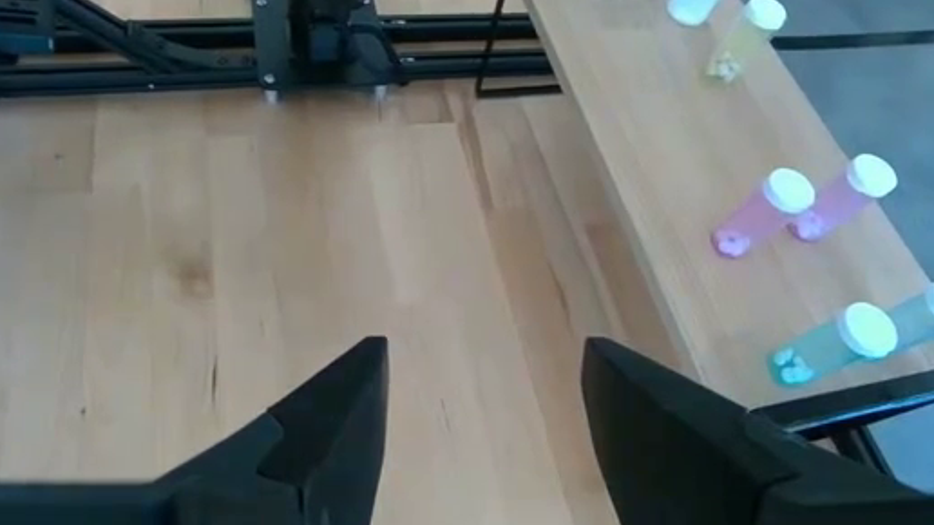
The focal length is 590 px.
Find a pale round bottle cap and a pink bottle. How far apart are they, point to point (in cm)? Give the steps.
Pale round bottle cap: at (867, 328), depth: about 28.8 cm
Pink bottle: at (779, 201), depth: about 32.3 cm
Gap across the image: about 7.1 cm
Depth gap = 32.3 - 28.8 = 3.5 cm
Total distance = sqrt(gap across the image^2 + depth gap^2) = sqrt(7.1^2 + 3.5^2) = 7.9 cm
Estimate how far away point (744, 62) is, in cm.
43.9
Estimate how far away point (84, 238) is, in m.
0.469
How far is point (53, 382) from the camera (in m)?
0.413
